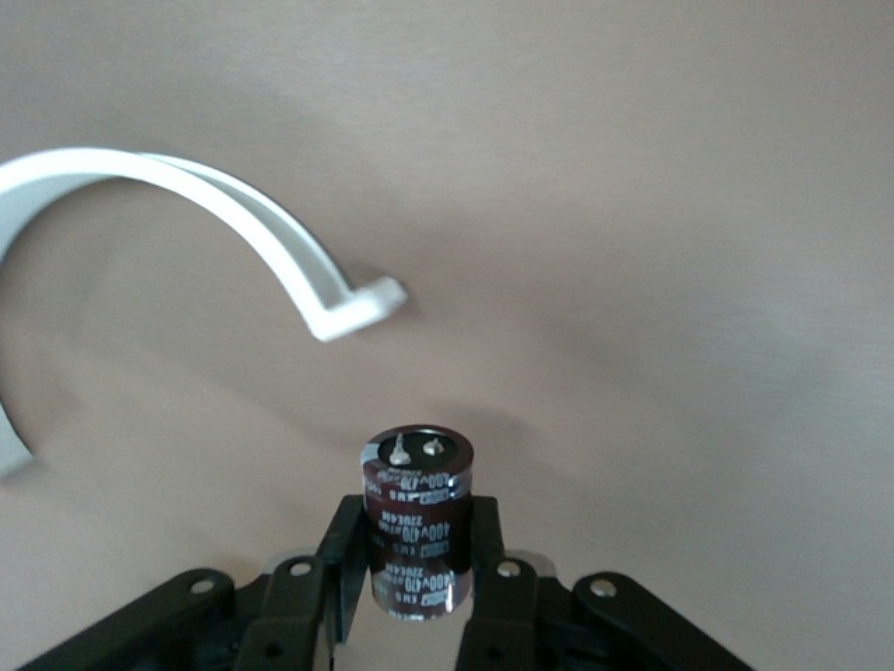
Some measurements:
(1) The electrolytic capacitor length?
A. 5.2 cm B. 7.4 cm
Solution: A. 5.2 cm
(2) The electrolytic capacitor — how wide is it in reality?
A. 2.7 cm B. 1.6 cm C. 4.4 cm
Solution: A. 2.7 cm
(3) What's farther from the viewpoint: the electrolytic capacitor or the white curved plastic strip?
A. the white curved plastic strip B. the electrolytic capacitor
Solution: A. the white curved plastic strip
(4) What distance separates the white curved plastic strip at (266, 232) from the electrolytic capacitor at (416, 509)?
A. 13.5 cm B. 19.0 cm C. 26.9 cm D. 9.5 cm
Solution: D. 9.5 cm
